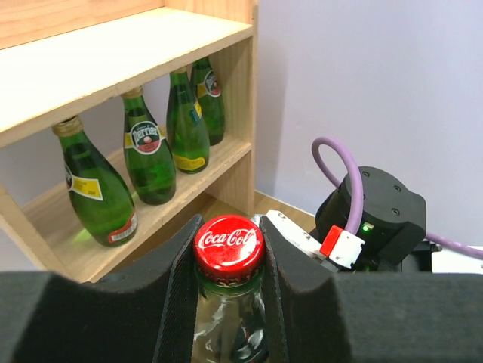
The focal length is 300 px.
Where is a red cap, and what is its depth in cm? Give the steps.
Pixel: (229, 246)
Edge pixels: (229, 215), (229, 283)
Apparent span = 283 - 215 = 68 px
Real span ≈ 2.6 cm
Distance from the camera = focal length × real span / apparent span = 300 × 2.6 / 68 = 11.5 cm
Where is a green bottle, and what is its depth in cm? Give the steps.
Pixel: (148, 156)
Edge pixels: (123, 154), (165, 140)
Apparent span = √((165 - 123)² + (154 - 140)²) = 44 px
Real span ≈ 5.9 cm
Distance from the camera = focal length × real span / apparent span = 300 × 5.9 / 44 = 40.2 cm
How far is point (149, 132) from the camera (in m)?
0.386
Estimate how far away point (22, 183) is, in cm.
49.9
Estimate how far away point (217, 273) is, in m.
0.104
